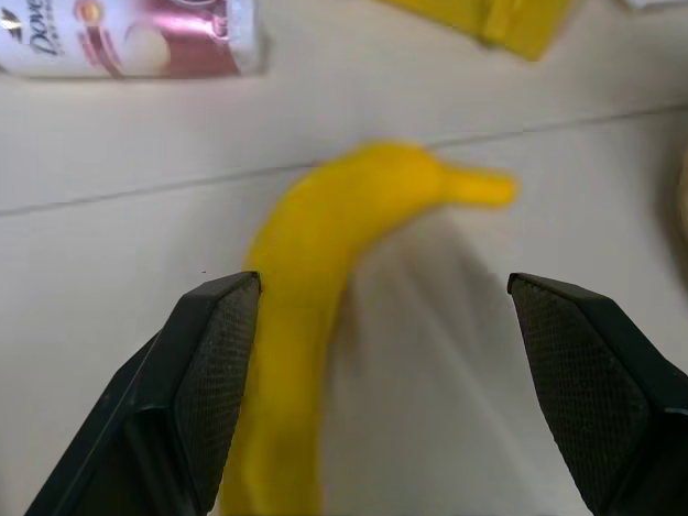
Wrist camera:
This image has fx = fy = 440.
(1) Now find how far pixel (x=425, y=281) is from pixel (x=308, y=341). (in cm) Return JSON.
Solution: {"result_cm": 5.2}
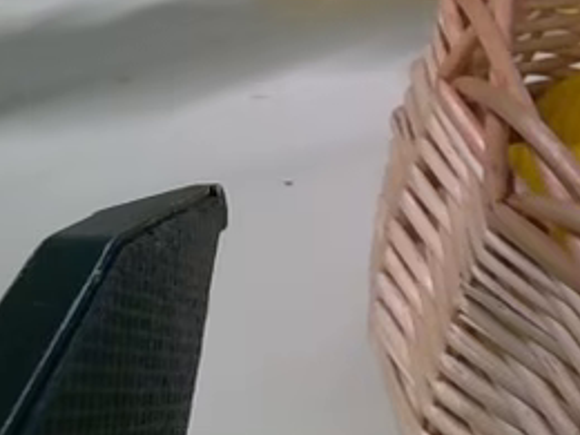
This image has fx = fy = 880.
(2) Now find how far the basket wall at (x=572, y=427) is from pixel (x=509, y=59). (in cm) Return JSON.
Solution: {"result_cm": 7.5}
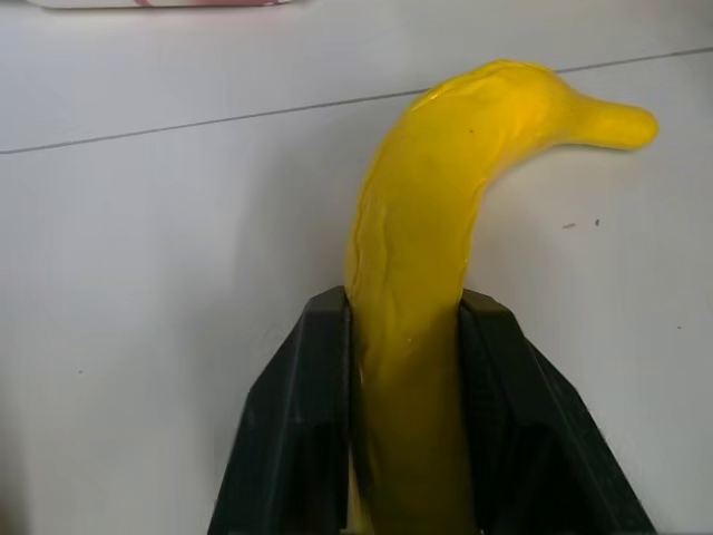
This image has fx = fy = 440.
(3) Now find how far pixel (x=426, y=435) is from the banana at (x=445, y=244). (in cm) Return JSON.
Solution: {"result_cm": 3.4}
